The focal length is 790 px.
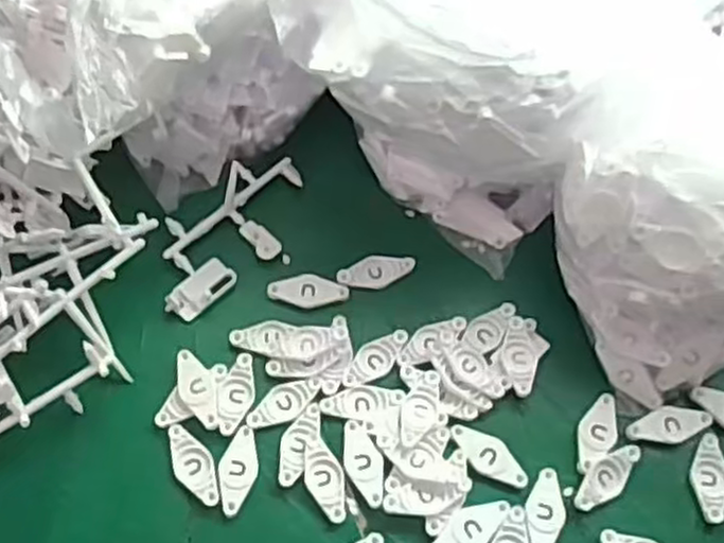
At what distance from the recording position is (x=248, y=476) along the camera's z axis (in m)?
0.472

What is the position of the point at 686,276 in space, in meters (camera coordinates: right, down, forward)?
(0.189, 0.003, 0.474)

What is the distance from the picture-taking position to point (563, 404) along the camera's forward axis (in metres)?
0.517

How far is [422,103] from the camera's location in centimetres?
46.5

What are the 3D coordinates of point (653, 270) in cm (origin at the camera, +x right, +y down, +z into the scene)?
(17.2, 0.0, 48.1)

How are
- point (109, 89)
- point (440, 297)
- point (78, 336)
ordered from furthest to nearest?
point (440, 297)
point (78, 336)
point (109, 89)

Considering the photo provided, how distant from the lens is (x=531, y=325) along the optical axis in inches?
21.06

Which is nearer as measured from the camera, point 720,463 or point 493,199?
point 720,463

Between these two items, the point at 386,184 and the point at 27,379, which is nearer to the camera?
the point at 27,379

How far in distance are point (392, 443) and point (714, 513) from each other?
19.7 centimetres

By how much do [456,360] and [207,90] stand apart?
0.247 metres

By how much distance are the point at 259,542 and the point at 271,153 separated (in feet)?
0.927

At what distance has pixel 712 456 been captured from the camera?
19.87 inches

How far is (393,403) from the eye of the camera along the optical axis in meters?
0.502

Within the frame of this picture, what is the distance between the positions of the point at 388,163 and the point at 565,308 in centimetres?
15.8

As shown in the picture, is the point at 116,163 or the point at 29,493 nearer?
the point at 29,493

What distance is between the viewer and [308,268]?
546mm

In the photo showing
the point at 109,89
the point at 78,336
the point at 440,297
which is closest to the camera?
the point at 109,89

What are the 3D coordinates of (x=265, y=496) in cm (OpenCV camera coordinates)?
(-5.9, 13.6, 46.9)

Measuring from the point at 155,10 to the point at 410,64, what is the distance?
151mm

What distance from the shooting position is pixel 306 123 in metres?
0.594

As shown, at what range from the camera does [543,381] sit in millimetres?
525

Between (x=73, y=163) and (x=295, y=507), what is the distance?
9.94 inches
